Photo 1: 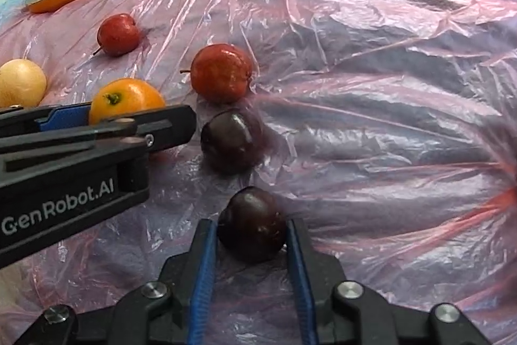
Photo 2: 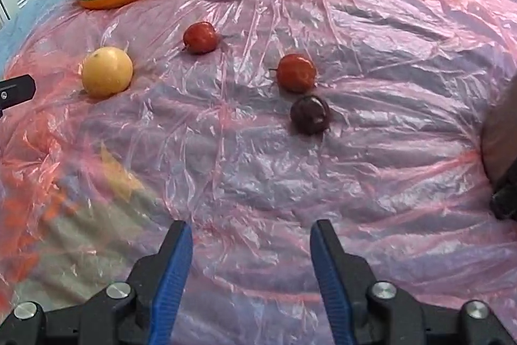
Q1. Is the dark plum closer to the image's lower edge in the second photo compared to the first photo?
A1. no

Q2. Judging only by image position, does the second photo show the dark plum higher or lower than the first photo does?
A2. higher

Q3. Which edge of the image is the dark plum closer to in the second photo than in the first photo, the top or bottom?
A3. top

